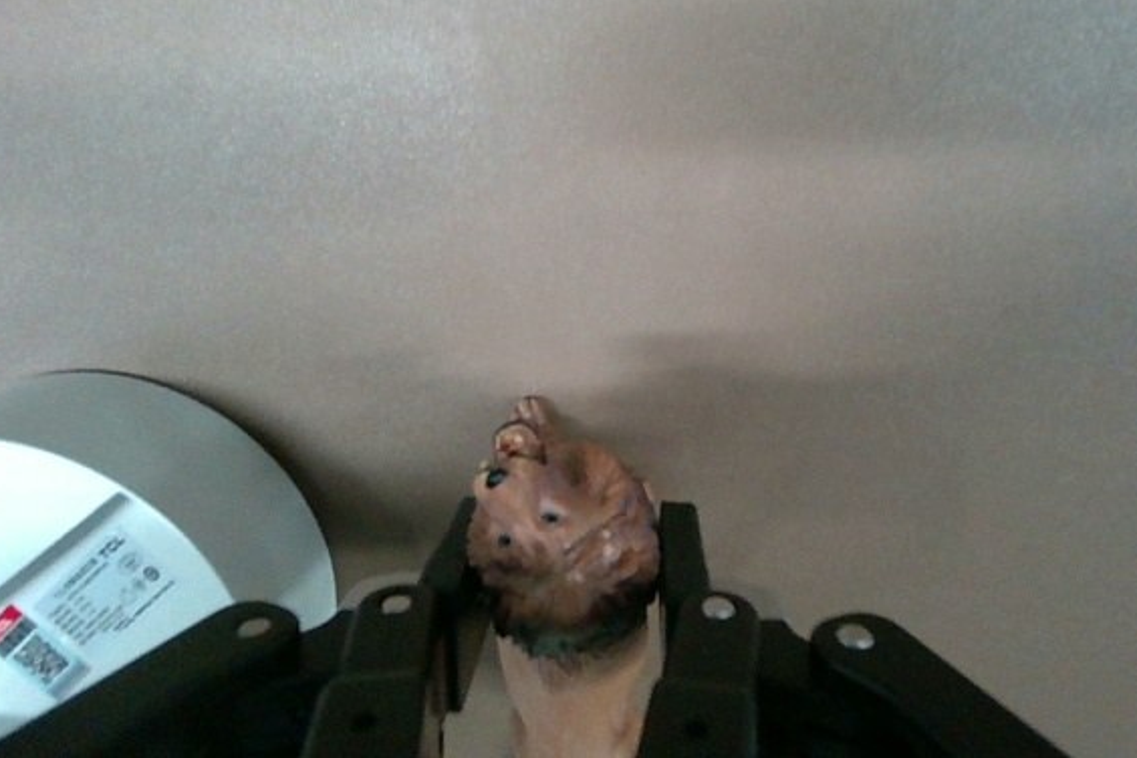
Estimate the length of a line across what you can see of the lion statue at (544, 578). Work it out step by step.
True span ≈ 2.8 cm
Opposite edges: (482, 582), (657, 573)
Span in pixels = √((657 - 482)² + (582 - 573)²) = 175 px
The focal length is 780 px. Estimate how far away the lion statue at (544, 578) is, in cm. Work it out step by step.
Depth = focal length · true span / span in pixels = 780 · 2.8 / 175 = 12.5 cm
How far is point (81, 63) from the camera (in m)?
0.171
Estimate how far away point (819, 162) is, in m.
0.166
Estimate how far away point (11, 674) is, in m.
0.152
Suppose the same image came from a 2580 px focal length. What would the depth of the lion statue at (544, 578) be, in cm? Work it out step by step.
Depth = focal length · true span / span in pixels = 2580 · 2.8 / 175 = 41.3 cm
